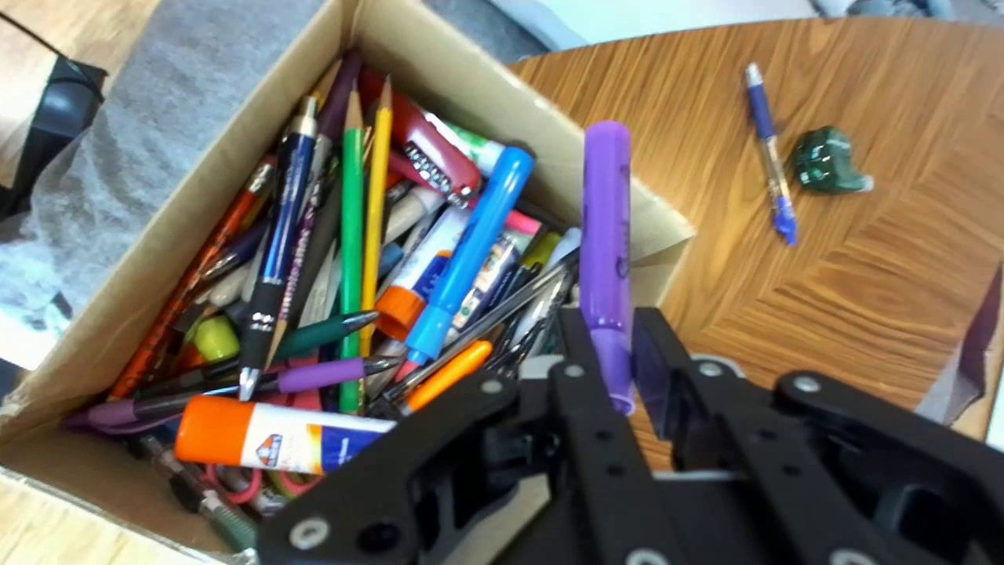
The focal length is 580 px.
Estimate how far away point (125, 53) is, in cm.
115.1
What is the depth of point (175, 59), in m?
0.79
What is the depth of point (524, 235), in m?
0.32
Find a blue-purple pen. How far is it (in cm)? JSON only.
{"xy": [765, 138], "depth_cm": 44.1}
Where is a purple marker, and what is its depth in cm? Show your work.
Location: (606, 227)
Edge pixels: (579, 269), (629, 268)
Size in the image = sqrt((629 - 579)^2 + (269 - 268)^2) = 50 px
Actual size ≈ 1.6 cm
Distance = focal length * actual size / size in the image = 580 * 1.6 / 50 = 18.6 cm
